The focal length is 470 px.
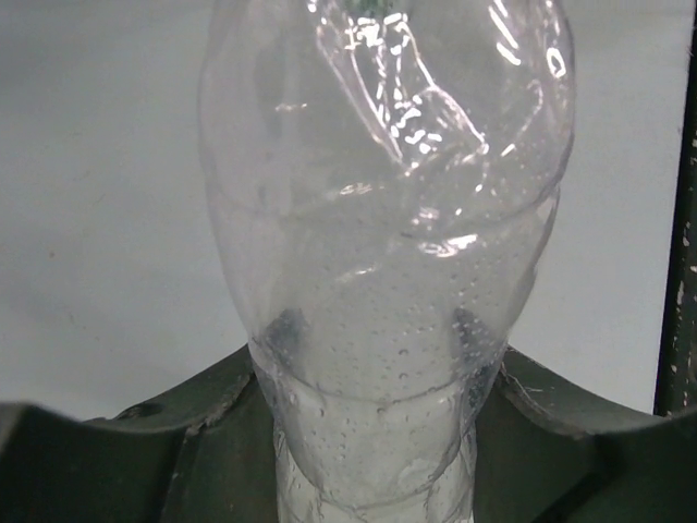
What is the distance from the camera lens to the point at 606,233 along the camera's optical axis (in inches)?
11.46

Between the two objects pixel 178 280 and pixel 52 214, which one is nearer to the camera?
pixel 178 280

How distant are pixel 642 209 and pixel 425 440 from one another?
10.92 inches

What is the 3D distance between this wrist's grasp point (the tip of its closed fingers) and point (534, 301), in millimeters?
182

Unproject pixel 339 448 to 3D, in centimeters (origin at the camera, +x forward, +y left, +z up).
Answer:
(8.6, 0.2, -3.4)

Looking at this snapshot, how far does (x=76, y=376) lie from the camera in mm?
369

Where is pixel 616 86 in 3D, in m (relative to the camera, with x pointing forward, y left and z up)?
(0.307, -0.186, 0.121)

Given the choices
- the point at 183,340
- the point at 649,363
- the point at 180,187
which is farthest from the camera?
the point at 180,187

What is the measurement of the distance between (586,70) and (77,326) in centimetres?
42.3

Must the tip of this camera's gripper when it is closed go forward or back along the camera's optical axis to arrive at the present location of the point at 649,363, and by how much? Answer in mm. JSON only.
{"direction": "forward", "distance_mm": 121}

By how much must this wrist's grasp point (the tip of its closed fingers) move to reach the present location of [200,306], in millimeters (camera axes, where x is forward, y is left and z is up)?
(204, 118, -15)

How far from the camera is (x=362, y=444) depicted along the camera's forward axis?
8.5 centimetres

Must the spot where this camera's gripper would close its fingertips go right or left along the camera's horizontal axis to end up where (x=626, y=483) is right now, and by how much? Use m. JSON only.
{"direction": "right", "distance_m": 0.020}

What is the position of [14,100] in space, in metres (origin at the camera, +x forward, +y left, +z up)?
(0.441, 0.297, 0.143)

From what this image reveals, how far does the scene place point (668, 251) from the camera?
27.9 centimetres

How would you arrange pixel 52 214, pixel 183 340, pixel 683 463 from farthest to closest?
1. pixel 52 214
2. pixel 183 340
3. pixel 683 463

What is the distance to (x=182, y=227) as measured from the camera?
371mm

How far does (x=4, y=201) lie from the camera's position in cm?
42.1

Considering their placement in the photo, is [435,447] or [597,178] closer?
[435,447]

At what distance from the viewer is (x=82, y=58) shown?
431 mm

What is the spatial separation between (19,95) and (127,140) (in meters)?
0.129

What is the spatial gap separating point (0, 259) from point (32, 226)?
0.124 feet

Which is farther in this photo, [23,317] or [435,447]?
[23,317]

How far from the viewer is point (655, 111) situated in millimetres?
298

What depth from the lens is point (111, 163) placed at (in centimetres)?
40.0

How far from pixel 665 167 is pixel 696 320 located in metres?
0.101
